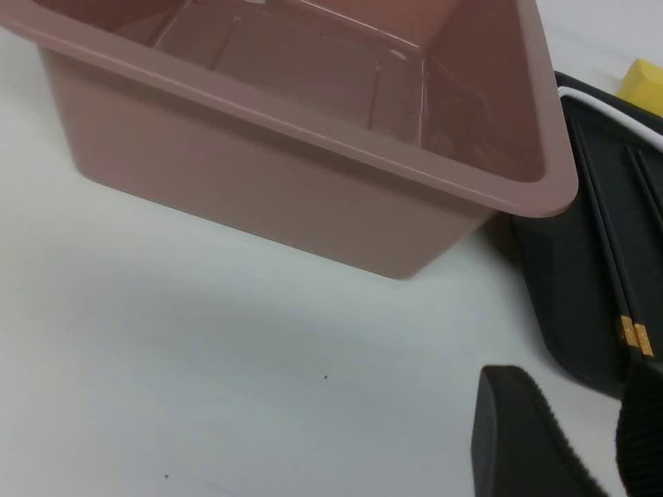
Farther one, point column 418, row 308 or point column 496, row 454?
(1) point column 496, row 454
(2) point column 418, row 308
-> (2) point column 418, row 308
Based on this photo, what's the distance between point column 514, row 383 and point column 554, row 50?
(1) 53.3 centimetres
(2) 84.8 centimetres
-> (1) 53.3 centimetres
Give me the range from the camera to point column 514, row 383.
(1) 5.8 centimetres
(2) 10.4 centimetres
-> (2) 10.4 centimetres
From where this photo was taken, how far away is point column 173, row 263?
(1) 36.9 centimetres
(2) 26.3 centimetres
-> (2) 26.3 centimetres
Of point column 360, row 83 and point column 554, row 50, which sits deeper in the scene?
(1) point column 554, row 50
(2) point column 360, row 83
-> (1) point column 554, row 50
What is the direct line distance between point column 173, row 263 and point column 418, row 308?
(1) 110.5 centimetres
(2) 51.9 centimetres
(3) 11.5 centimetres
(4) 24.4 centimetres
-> (3) 11.5 centimetres
